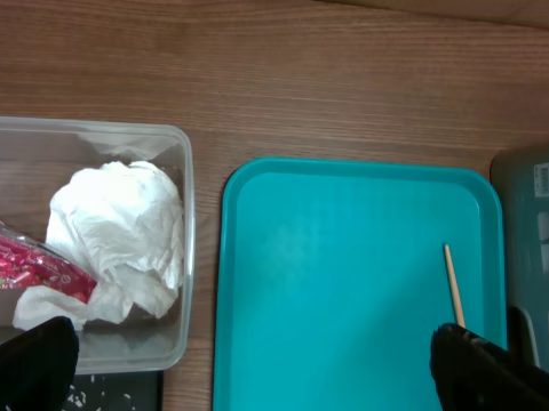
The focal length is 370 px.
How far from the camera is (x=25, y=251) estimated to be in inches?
12.63

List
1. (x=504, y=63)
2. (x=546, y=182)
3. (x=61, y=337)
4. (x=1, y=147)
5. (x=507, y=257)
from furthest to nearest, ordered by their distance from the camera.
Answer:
(x=504, y=63) > (x=507, y=257) > (x=546, y=182) > (x=1, y=147) > (x=61, y=337)

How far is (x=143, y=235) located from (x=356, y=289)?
22.3 centimetres

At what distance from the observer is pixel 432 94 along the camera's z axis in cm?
44.7

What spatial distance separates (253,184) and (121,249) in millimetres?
144

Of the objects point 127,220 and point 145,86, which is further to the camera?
point 145,86

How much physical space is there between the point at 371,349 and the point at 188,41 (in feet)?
1.253

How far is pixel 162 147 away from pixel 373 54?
277mm

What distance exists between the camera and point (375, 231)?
1.337 ft

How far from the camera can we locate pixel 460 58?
0.461 metres

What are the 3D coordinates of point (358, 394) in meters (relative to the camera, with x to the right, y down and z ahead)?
(0.085, 0.193, 0.379)

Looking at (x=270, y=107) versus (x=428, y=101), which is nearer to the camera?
(x=270, y=107)

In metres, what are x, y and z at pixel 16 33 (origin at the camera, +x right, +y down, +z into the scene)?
(-0.267, -0.178, 0.369)

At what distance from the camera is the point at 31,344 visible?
74mm

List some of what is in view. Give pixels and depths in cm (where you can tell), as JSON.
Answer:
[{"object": "white napkin", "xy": [118, 239], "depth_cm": 33.7}, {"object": "clear tub", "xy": [180, 228]}]

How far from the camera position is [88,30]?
1.253ft

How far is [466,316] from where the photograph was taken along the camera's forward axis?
411 millimetres

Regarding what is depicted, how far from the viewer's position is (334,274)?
0.393m
